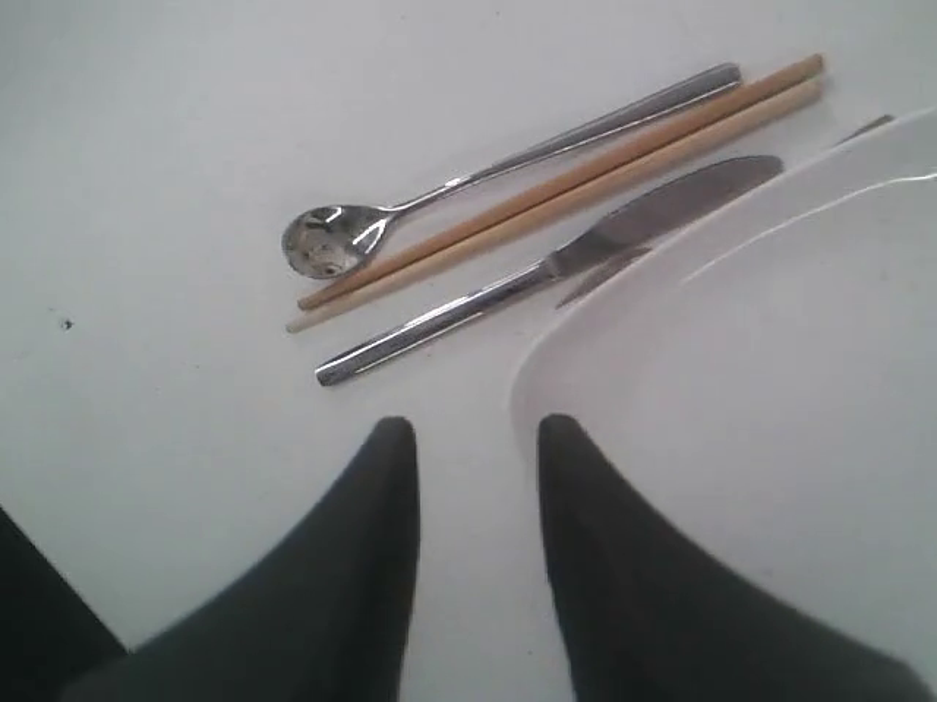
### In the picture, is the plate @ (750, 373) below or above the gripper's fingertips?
above

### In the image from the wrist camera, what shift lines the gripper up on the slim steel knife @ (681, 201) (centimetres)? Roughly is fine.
right by 9, then up by 1

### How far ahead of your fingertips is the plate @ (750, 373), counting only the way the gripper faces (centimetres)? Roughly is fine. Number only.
18

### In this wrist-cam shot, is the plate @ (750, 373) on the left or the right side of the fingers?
right

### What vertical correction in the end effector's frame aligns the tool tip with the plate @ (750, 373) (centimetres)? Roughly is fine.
down by 5

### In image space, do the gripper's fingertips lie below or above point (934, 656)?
above

